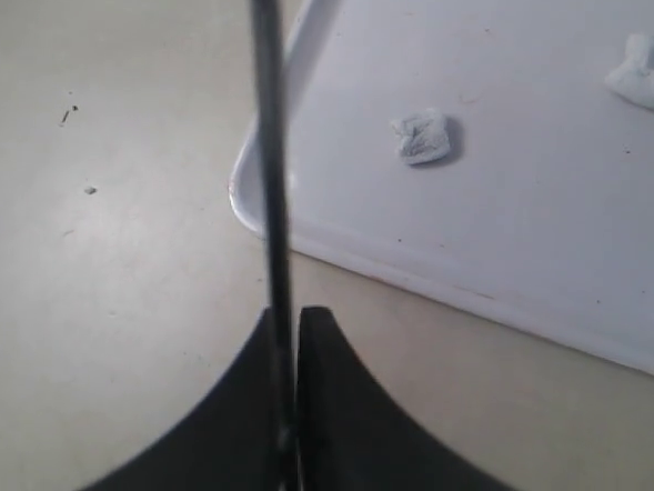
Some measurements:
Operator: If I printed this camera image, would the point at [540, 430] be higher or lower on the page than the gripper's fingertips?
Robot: The point at [540, 430] is lower in the camera image.
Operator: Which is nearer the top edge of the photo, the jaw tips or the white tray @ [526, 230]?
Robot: The white tray @ [526, 230] is nearer the top of the photo than the jaw tips.
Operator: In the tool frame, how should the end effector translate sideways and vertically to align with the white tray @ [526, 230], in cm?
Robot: It's 9.8 centimetres to the right and 2.1 centimetres down in the gripper's frame.
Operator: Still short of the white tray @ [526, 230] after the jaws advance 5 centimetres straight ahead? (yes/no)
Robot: Yes
